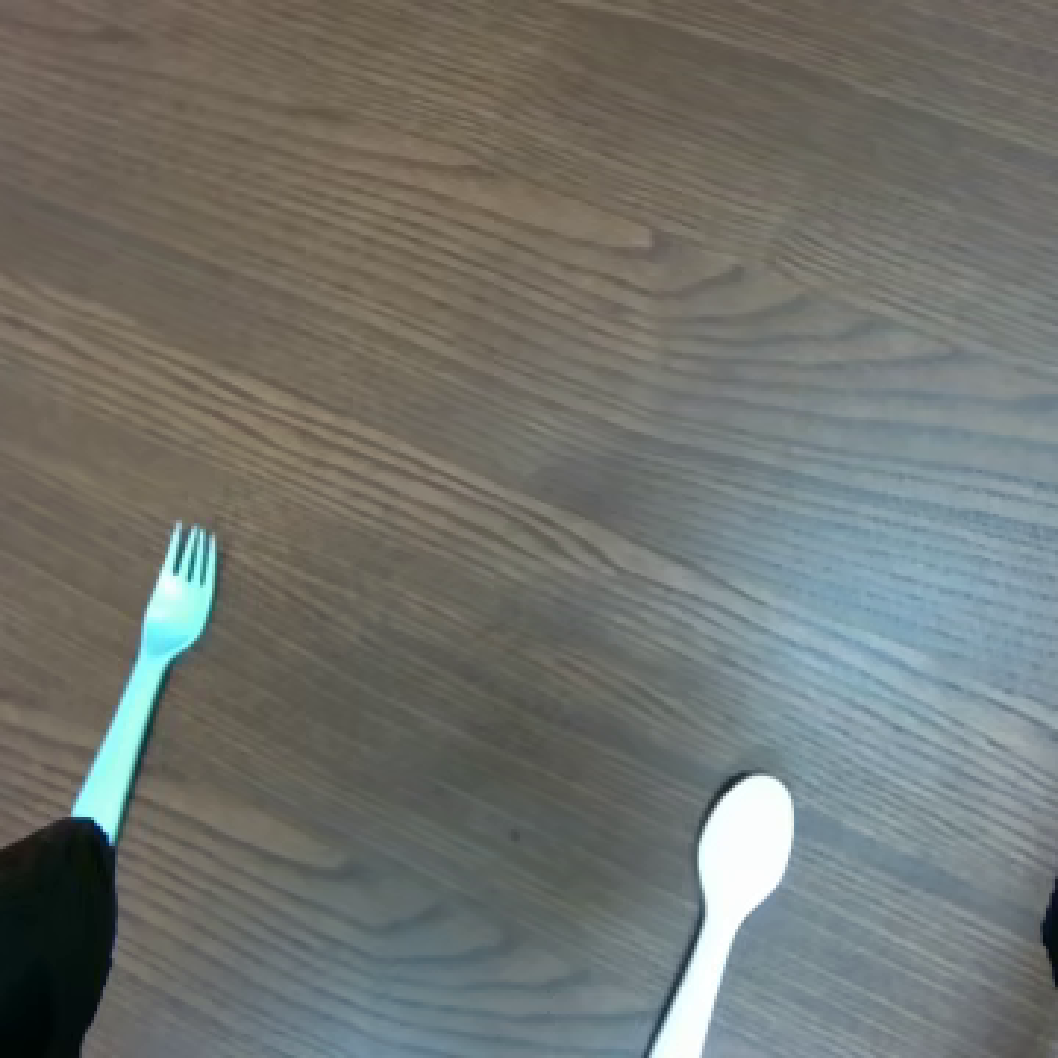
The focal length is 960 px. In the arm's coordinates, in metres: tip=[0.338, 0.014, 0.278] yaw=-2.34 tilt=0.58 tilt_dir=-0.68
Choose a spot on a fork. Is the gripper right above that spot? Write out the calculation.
Fork: pixel (186, 583)
Spot straight below the gripper: (632, 703)
Offset right in the image ≈ -0.183 m
Offset up in the image ≈ 0.047 m
Image right, in the arm's axes = (cos(yaw), sin(yaw)) = (cos(-2.34), sin(-2.34)) = (-0.696, -0.718)
Image up, in the arm's axes = (-sin(yaw), cos(yaw)) = (0.718, -0.696)
Move = offset right · image right + offset up · image up = -0.183 · (-0.696, -0.718) + 0.047 · (0.718, -0.696) = (0.161, 0.099) m
Goal = tip + move = (0.338, 0.014) + (0.161, 0.099) = (0.499, 0.113) m
Distance to move = √(0.161² + 0.099²) = 0.189 m
Lined up (within 0.02 m)? 0.189 ≥ 0.02, so no
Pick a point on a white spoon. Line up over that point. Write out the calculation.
White spoon: pixel (747, 836)
Spot straight below the gripper: (632, 703)
Offset right in the image ≈ 0.044 m
Offset up in the image ≈ -0.048 m
Image right, in the arm's axes = (cos(yaw), sin(yaw)) = (cos(-2.34), sin(-2.34)) = (-0.696, -0.718)
Image up, in the arm's axes = (-sin(yaw), cos(yaw)) = (0.718, -0.696)
Move = offset right · image right + offset up · image up = 0.044 · (-0.696, -0.718) + (-0.048) · (0.718, -0.696) = (-0.065, 0.002) m
Goal = tip + move = (0.338, 0.014) + (-0.065, 0.002) = (0.273, 0.016) m
Distance to move = √((-0.065)² + 0.002²) = 0.065 m
Lined up to begin with (within 0.02 m)? 0.065 ≥ 0.02, so no
